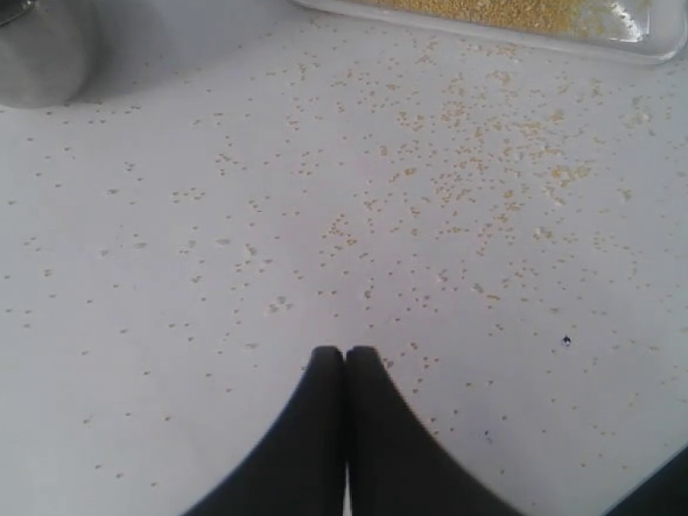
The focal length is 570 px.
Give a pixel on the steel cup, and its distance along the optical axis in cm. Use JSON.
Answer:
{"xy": [23, 42], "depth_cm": 24.3}

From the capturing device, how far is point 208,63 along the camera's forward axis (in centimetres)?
31.7

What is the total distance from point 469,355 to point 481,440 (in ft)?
0.132

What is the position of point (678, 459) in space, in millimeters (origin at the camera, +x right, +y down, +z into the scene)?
(164, 99, 291)

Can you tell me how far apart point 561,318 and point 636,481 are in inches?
3.26

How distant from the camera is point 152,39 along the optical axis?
31.6 cm

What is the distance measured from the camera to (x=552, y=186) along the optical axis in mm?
327

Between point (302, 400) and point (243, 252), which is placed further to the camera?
point (243, 252)

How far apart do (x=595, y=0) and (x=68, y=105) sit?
318mm

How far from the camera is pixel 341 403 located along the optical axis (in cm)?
9.2

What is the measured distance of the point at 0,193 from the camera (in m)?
0.285

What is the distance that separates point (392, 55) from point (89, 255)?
0.201 metres

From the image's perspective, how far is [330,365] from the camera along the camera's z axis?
0.346 ft

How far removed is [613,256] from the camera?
31.9 centimetres

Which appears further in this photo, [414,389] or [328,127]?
[328,127]

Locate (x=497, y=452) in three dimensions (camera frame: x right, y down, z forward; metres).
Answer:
(0.073, 0.093, 0.281)

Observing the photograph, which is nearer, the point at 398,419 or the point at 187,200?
the point at 398,419

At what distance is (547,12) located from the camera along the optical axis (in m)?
0.351
